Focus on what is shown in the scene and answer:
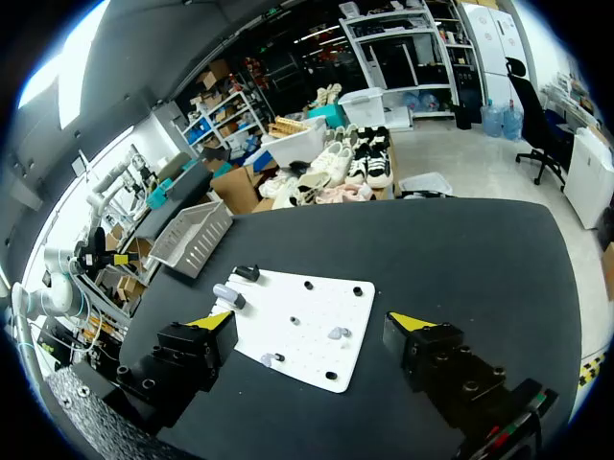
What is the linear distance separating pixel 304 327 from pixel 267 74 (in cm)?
395.0

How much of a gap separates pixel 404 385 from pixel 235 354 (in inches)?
10.35

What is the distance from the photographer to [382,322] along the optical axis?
23.8 cm

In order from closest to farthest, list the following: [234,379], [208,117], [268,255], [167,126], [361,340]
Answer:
1. [361,340]
2. [234,379]
3. [268,255]
4. [208,117]
5. [167,126]

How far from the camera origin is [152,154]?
10.881 feet

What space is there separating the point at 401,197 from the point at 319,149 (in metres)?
0.613

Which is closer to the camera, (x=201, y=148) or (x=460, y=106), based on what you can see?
(x=460, y=106)

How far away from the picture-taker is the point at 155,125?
322.3 centimetres

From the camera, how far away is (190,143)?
3.972 meters

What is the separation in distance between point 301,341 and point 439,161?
2.009 meters

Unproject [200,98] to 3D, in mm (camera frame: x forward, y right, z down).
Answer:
(2760, -2157, -2769)

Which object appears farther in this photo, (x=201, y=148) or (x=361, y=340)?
(x=201, y=148)

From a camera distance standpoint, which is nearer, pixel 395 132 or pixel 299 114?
pixel 299 114

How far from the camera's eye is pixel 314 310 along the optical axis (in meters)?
0.283

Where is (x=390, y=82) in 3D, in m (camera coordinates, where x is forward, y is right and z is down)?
(1.973, 1.083, -2.150)

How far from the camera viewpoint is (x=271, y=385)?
231 millimetres

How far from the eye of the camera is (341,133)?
3.787ft

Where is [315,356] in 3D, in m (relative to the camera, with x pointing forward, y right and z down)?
(0.235, 0.005, 0.153)

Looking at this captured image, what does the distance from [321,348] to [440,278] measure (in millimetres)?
189

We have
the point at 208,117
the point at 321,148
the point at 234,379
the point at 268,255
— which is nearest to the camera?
the point at 234,379

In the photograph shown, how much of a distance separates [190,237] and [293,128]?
97.6cm

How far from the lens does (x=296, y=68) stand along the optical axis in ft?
8.605

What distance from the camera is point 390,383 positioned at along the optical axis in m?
0.180
